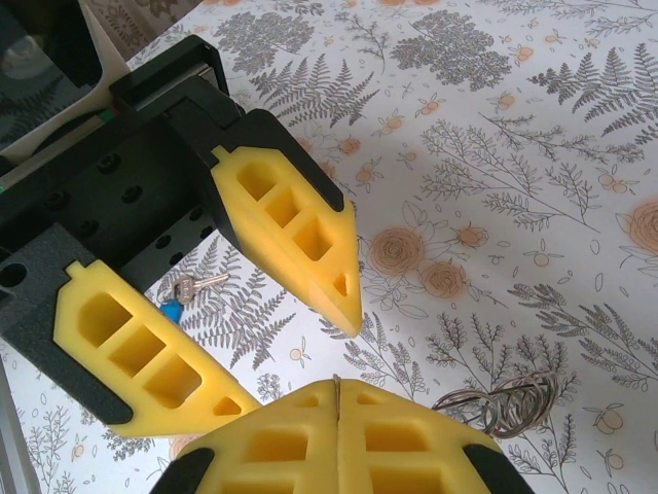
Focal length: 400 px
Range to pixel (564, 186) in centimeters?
28.5 cm

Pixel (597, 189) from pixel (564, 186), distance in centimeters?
2.0 cm

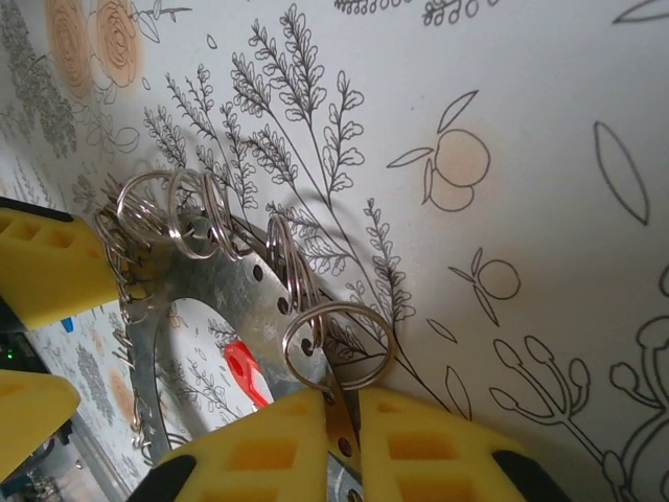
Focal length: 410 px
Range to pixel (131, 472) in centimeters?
28.7 cm

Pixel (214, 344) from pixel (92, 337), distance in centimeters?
15.6 cm

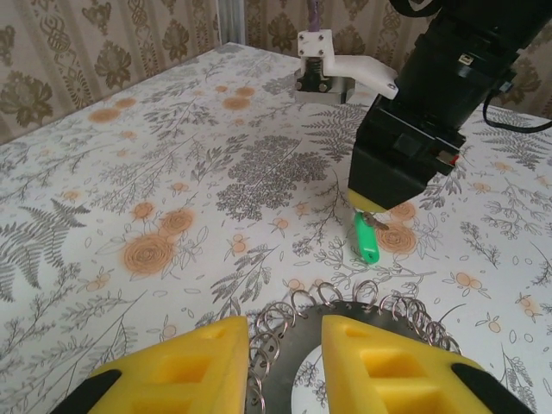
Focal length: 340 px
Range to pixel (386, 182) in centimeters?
24.4 cm

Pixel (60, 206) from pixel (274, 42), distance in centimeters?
54.8 cm

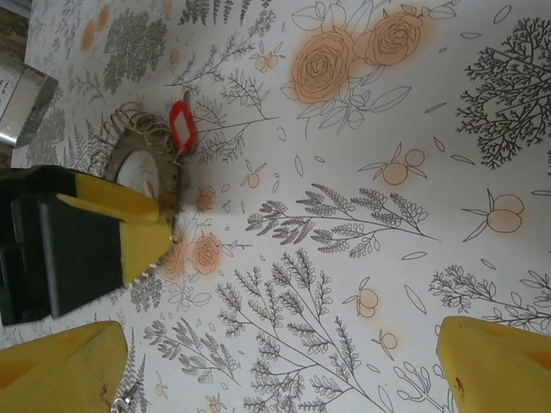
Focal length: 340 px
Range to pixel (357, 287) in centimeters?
16.3 cm

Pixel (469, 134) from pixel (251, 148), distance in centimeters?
12.5 cm

